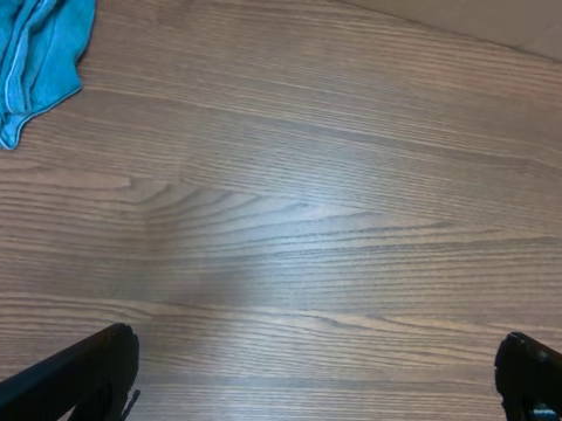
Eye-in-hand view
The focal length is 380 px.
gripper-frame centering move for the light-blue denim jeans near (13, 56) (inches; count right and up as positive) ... [-11, 2]
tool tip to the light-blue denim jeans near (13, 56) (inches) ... 16
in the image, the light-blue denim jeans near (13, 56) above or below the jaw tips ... above
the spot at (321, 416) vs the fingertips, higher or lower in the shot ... lower
